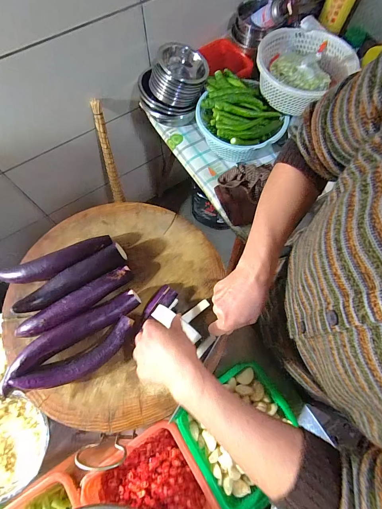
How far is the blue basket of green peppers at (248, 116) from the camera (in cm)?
84.2
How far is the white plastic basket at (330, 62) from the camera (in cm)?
78.8
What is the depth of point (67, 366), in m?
0.431
